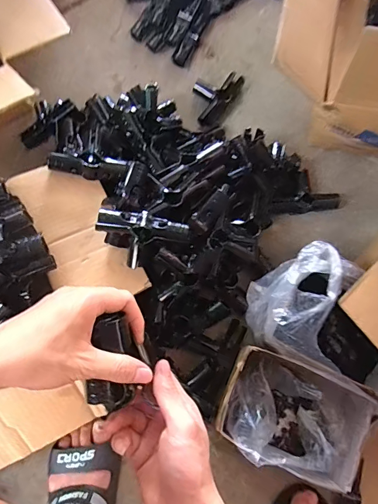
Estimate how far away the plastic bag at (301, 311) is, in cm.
63.5
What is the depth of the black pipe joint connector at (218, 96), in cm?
81.2
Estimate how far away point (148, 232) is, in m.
0.54
